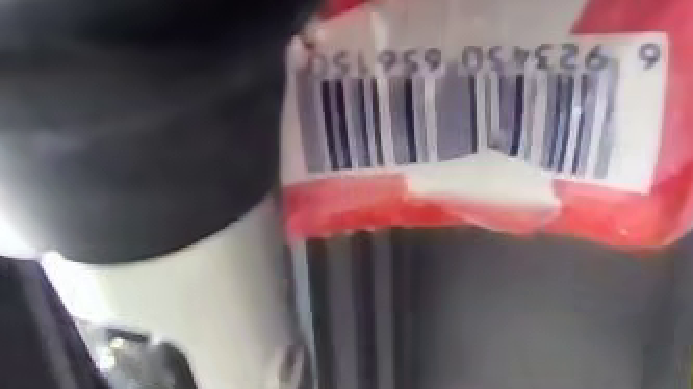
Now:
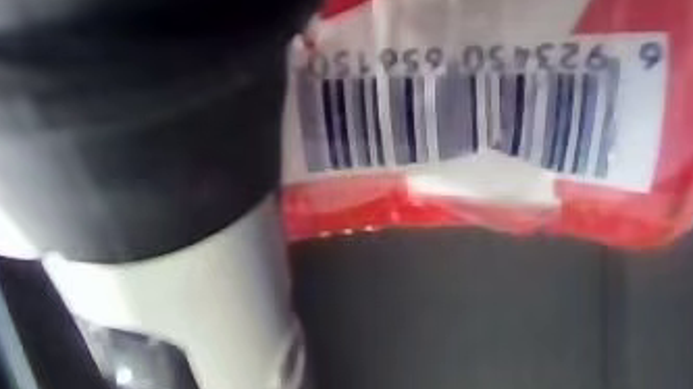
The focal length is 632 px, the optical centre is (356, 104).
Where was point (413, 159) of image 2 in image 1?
moved
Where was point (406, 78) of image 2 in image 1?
moved
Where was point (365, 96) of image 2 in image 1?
moved
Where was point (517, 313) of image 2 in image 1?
hidden
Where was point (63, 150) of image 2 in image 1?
on the gripper
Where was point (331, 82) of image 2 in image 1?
moved
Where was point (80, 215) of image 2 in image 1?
on the gripper
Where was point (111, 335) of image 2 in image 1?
on the gripper
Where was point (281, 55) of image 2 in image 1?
on the gripper
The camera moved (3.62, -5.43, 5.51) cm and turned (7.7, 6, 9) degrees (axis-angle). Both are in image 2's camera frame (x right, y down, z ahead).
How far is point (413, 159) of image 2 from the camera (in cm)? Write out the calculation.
Same point in image 1: it moved, so can't triangulate
Depth ≈ 8.9 cm
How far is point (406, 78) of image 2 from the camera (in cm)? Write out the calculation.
Same point in image 1: it moved, so can't triangulate
Depth ≈ 8.7 cm
